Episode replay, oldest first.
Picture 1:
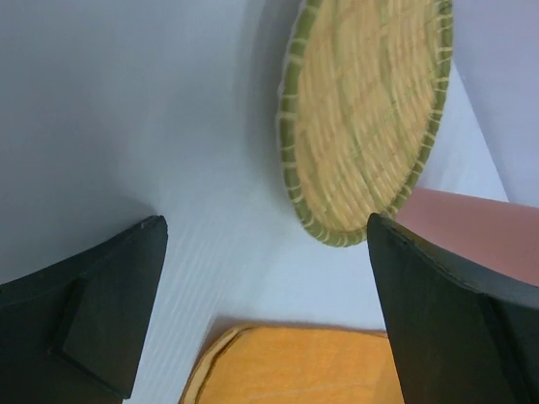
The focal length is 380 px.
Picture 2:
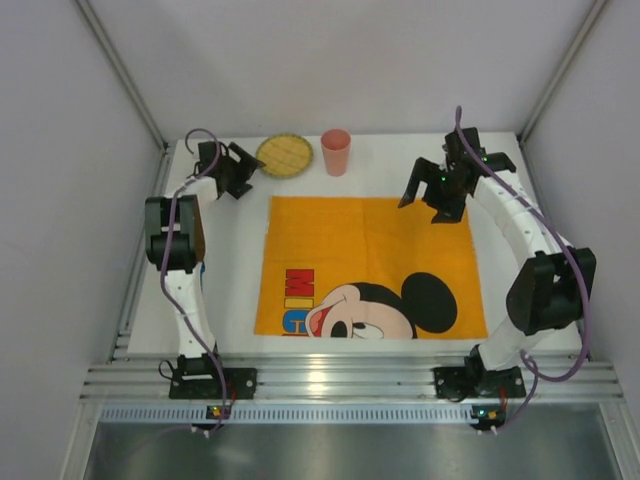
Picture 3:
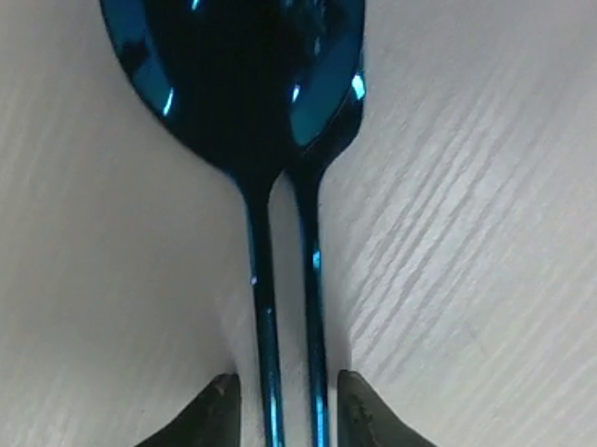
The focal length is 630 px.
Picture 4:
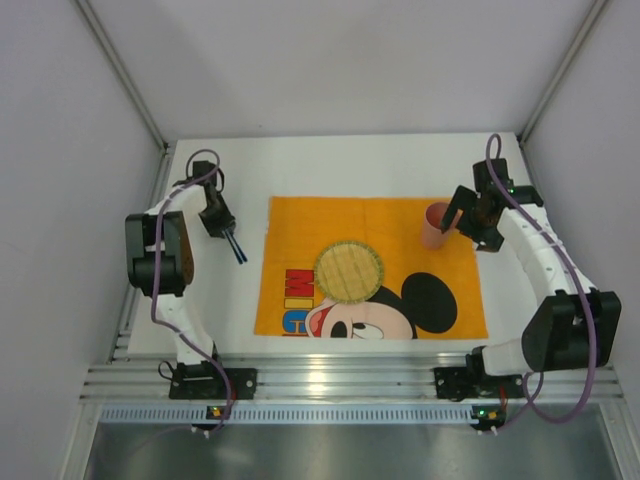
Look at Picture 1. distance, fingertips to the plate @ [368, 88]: 4.9 inches
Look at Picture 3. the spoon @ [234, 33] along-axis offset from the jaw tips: 0.8 inches
